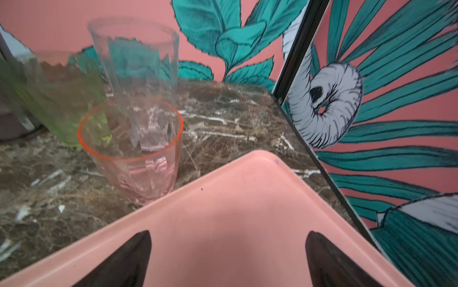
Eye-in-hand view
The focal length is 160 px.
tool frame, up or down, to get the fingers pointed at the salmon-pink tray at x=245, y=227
Down
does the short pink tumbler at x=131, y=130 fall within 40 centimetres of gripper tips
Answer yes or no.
Yes
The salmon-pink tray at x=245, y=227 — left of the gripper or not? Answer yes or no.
No
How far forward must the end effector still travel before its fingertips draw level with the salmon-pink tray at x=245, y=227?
7.1 centimetres
